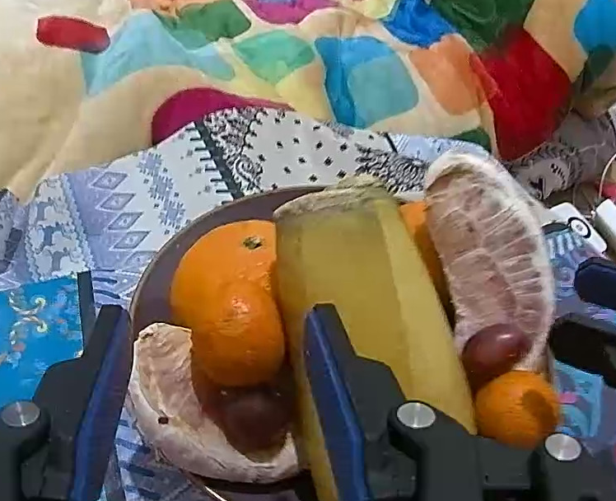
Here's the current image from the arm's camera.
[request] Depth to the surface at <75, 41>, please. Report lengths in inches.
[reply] 17.5 inches.
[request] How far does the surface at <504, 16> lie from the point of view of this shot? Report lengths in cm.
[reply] 59.7 centimetres.
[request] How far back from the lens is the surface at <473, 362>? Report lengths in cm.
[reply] 18.4 centimetres.
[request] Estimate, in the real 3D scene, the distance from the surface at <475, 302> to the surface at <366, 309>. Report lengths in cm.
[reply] 6.8 centimetres.
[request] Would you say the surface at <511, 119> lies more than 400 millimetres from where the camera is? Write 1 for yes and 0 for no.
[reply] 1
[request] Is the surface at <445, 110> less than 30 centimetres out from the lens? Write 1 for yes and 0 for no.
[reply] 0
